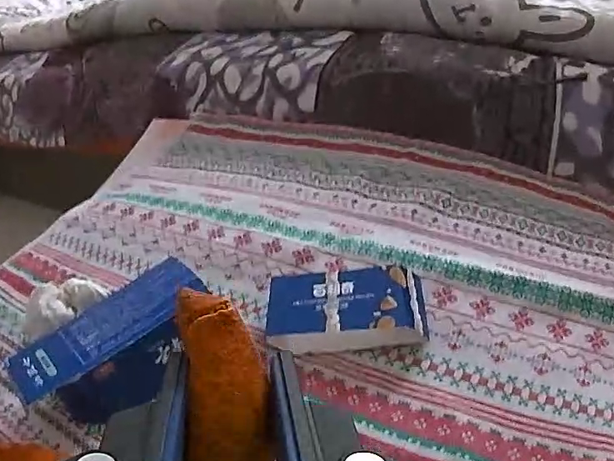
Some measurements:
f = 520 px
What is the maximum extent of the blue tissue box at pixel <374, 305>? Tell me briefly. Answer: around 107 mm
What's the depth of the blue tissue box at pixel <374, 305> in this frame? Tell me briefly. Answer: I'd say 321 mm.
